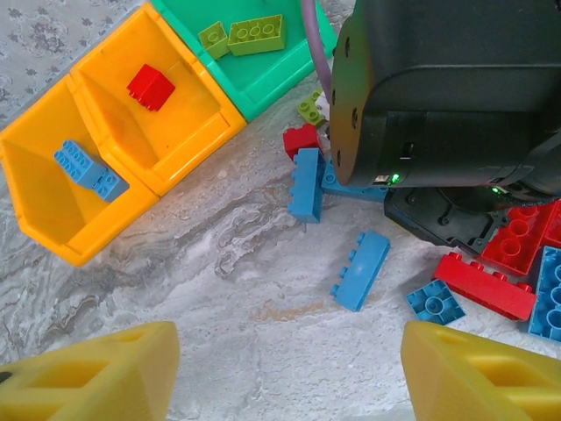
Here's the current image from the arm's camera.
- gripper lateral delta to the containers located at (188, 122): Left 4.8 inches.
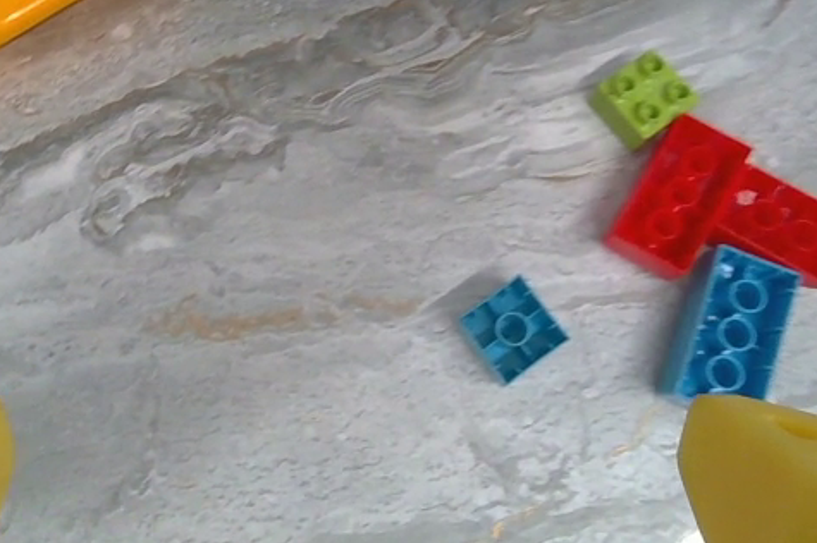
- gripper lateral delta to the long blue lego located at (733, 320): Right 6.0 inches.
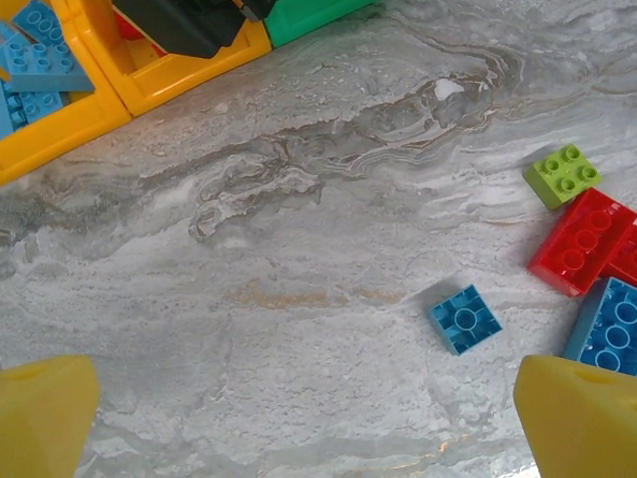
- gripper lateral delta to the small square blue brick located at (465, 319): Right 3.9 inches.
